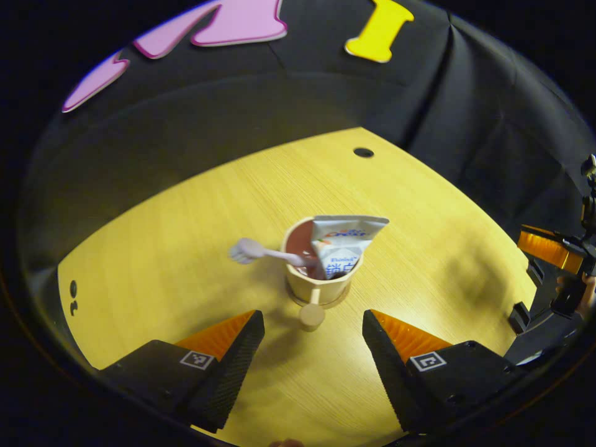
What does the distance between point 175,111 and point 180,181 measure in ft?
0.623

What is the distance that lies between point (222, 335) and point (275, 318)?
0.138 m

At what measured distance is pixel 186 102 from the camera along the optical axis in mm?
224

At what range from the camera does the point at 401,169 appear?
0.396 metres

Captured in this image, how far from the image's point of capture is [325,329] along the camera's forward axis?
209mm

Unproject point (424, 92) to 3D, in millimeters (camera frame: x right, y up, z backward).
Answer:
(416, 519, -428)

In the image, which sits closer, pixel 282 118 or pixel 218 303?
pixel 218 303

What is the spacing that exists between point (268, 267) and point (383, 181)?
291 millimetres

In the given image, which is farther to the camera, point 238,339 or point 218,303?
point 218,303

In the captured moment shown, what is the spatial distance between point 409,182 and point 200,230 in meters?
0.415

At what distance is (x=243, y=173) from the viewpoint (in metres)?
0.394

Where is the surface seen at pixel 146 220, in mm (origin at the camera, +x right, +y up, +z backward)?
(-316, 10, -323)

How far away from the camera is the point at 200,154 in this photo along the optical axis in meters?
0.344

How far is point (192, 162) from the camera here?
1.139 feet

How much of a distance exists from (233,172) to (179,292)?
11.31 inches

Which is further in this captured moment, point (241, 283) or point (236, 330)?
point (241, 283)

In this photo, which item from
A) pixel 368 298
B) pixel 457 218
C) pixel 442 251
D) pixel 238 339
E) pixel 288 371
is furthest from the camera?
pixel 457 218

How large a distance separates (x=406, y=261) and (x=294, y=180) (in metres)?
0.260

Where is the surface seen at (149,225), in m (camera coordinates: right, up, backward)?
(-0.298, -0.001, -0.314)

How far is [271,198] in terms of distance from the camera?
348 millimetres

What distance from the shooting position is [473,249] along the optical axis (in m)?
0.248

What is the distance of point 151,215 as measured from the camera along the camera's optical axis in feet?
1.082

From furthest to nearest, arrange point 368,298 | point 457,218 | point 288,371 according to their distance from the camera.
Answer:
point 457,218
point 368,298
point 288,371
